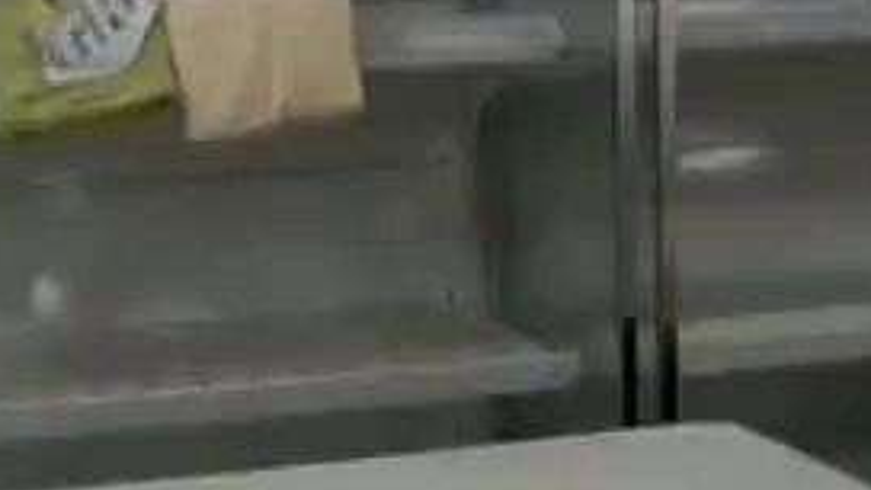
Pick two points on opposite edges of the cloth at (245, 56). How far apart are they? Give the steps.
Real size ≈ 18.6 cm
Opposite edges: (176, 66), (354, 42)
Apparent size = √((354 - 176)² + (66 - 42)²) = 180 px
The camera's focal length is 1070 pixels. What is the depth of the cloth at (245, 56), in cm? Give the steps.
Distance from the camera = focal length × real size / apparent size = 1070 × 18.6 / 180 = 110.6 cm
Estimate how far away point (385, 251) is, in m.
1.52
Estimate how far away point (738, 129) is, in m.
1.52
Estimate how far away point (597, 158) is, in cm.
113.2
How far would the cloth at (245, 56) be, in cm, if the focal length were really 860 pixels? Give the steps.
Distance from the camera = focal length × real size / apparent size = 860 × 18.6 / 180 = 88.9 cm
